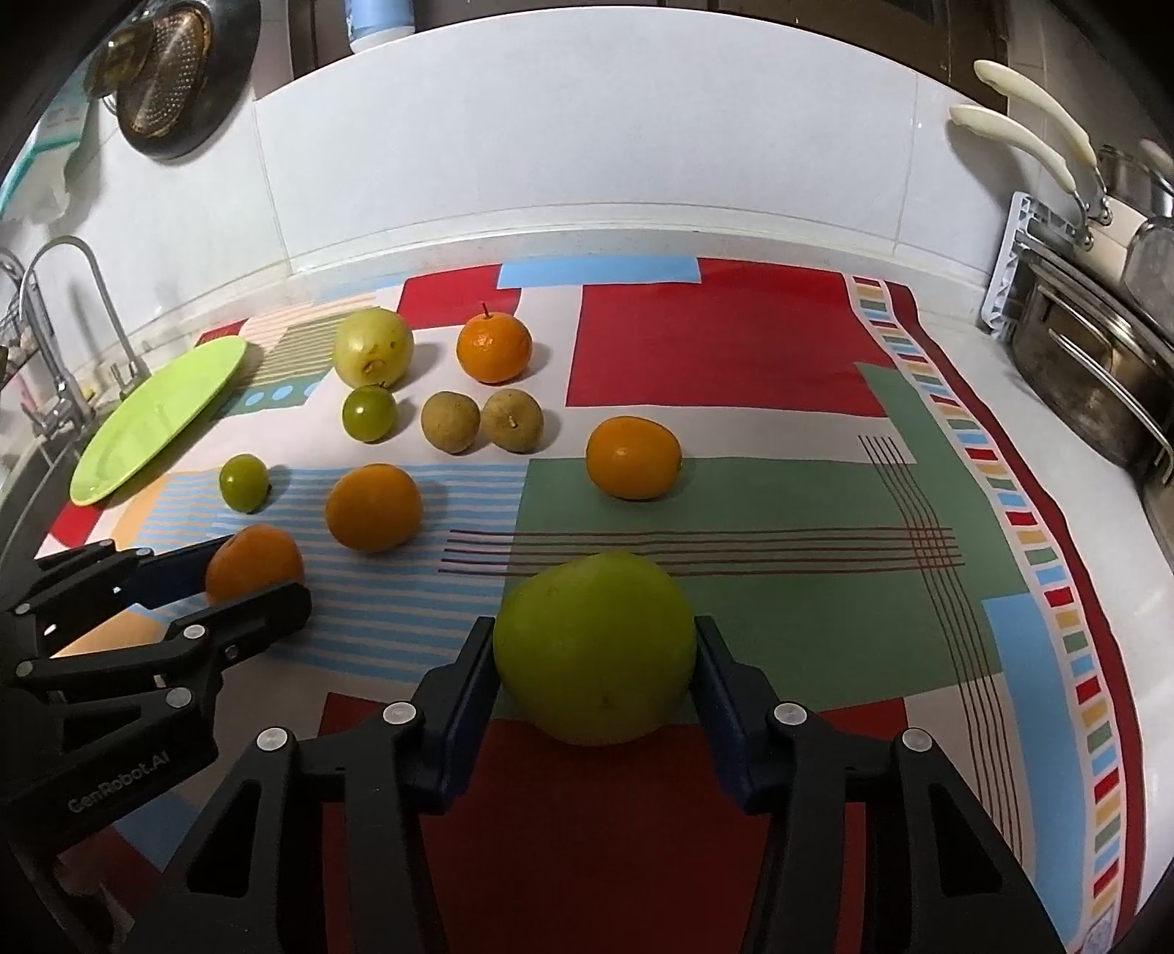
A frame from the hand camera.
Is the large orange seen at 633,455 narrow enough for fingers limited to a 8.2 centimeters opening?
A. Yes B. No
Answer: A
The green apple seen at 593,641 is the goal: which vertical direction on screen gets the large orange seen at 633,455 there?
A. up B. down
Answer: B
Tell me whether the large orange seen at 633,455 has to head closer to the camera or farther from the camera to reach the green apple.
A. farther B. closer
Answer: B
